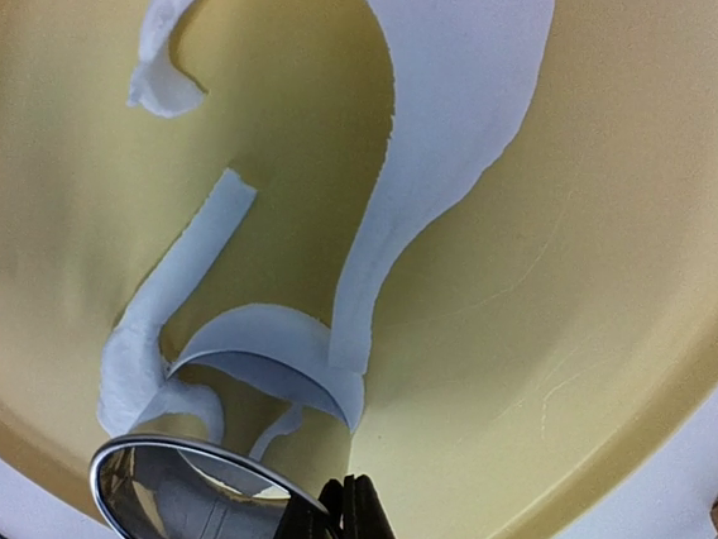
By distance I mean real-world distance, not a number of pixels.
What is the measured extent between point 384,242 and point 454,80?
0.115 feet

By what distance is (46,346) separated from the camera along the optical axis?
113mm

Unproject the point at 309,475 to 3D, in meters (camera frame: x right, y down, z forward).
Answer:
(-0.010, 0.041, 0.080)

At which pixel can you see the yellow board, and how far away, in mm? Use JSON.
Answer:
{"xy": [578, 284], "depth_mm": 94}

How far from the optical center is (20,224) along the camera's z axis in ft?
0.32

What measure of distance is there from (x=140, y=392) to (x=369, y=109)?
0.318 feet

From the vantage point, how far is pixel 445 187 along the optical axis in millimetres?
85

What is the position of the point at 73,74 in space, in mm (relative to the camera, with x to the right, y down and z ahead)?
(-67, -47, 80)

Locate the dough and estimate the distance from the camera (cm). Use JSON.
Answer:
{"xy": [451, 132], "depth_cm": 7.8}

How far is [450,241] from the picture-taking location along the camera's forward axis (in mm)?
92

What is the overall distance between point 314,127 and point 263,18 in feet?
0.08

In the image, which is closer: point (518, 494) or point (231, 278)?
point (231, 278)

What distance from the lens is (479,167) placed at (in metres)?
0.08

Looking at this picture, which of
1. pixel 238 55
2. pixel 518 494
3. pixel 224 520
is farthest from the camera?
pixel 518 494

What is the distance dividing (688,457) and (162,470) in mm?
176

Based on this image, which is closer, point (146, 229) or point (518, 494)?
point (146, 229)

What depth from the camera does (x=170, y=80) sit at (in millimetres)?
77

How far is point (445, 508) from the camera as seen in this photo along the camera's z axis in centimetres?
12.8

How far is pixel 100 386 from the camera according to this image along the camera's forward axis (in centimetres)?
11.5
